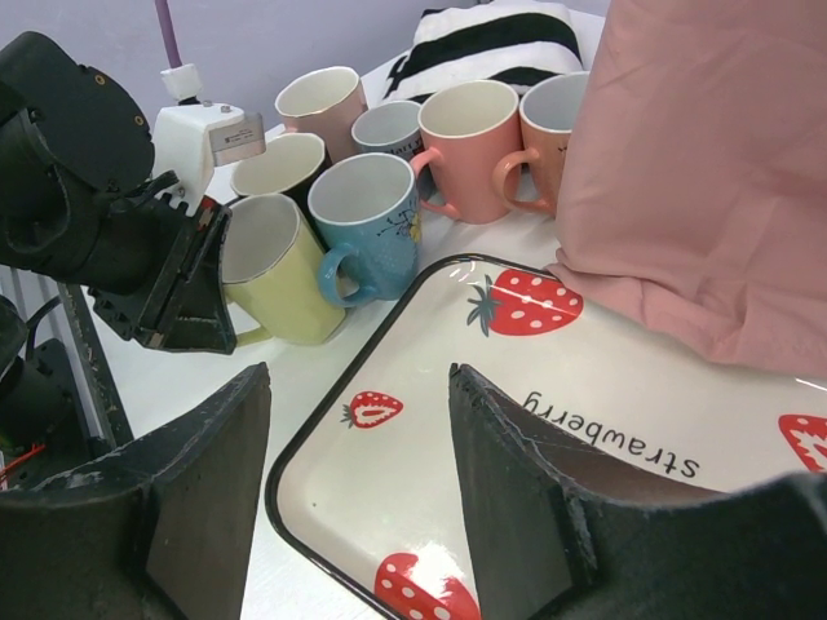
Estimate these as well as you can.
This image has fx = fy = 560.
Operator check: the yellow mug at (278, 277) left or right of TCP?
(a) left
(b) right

a

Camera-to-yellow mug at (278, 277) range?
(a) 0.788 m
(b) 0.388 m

b

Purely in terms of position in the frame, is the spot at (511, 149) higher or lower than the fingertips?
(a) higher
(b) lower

a

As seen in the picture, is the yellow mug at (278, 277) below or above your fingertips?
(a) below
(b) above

b

